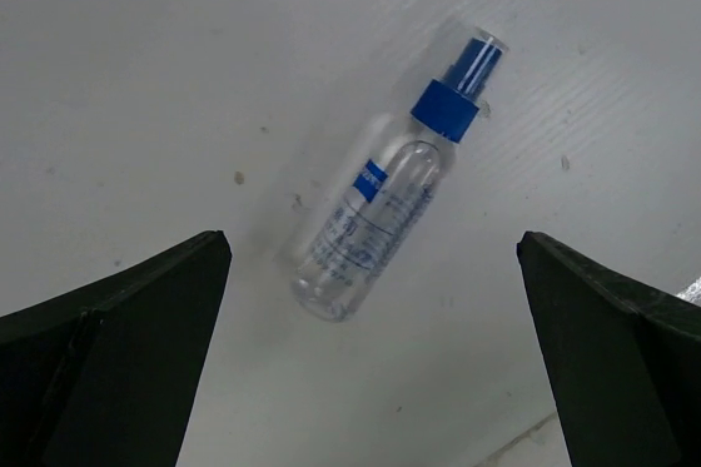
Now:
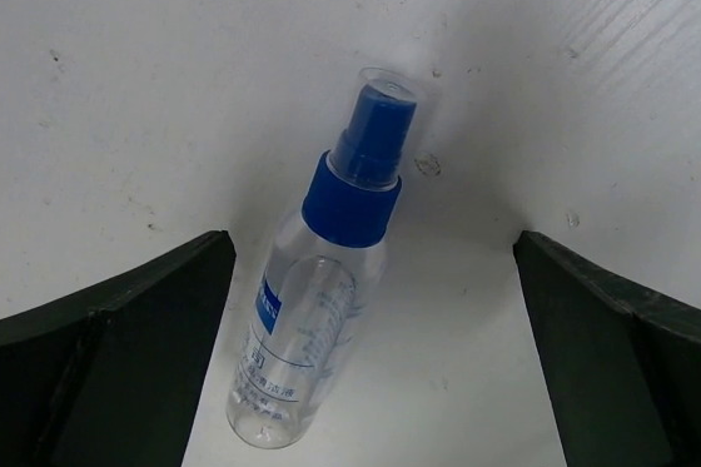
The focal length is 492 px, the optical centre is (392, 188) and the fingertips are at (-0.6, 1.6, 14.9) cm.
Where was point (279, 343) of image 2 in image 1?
[374, 211]
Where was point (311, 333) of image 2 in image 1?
[401, 202]
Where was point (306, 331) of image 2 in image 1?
[398, 200]
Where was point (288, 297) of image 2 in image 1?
[392, 171]
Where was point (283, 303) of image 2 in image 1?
[388, 176]
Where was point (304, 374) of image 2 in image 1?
[384, 241]
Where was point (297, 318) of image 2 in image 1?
[394, 189]
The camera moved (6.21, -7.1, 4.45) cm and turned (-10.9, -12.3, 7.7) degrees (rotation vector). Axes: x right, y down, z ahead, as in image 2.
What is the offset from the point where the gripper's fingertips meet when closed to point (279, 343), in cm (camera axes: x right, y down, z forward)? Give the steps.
In image 1: (374, 211)
Lens distortion: small
Without the rotation = (374, 211) rotated by (10.9, 12.3, -7.7) degrees = (478, 111)
Disparity in y = 111 - 343 = -232 px
Pixels from centre = 111 - 188 = -77 px
Depth = (focal length * move down - pixels from centre * move ahead) / disparity = (492 * (-7.1) - (-77) * 4.45) / (-232) = (-3493.2 - (-342.65)) / (-232) = -3150.55 / (-232) = 13.6 cm
Right of the camera = (x - centre x) * depth / focal length = (279 - 392) * 13.6 / 492 = -3.1 cm
Down from the camera = (y - centre y) * depth / focal length = (343 - 188) * 13.6 / 492 = 4.3 cm
From the fingertips = (right, down, depth) - fingertips = (-3.1, 4.3, 13.6) - (-0.6, 1.6, 14.9) = (-2.5, 2.7, -1.3) cm
Would the fingertips close on that exact spot? maybe
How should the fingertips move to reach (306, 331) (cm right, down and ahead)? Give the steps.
In image 1: (398, 200)
Lens distortion: small
Without the rotation = (398, 200) rotated by (10.9, 12.3, -7.7) degrees = (502, 96)
Disparity in y = 96 - 331 = -235 px
Pixels from centre = 96 - 188 = -92 px
Depth = (focal length * move down - pixels from centre * move ahead) / disparity = (492 * (-7.1) - (-92) * 4.45) / (-235) = (-3493.2 - (-409.4)) / (-235) = -3083.8 / (-235) = 13.1 cm
Right of the camera = (x - centre x) * depth / focal length = (306 - 392) * 13.1 / 492 = -2.3 cm
Down from the camera = (y - centre y) * depth / focal length = (331 - 188) * 13.1 / 492 = 3.8 cm
From the fingertips = (right, down, depth) - fingertips = (-2.3, 3.8, 13.1) - (-0.6, 1.6, 14.9) = (-1.7, 2.2, -1.8) cm
Would the fingertips close on that exact spot? maybe
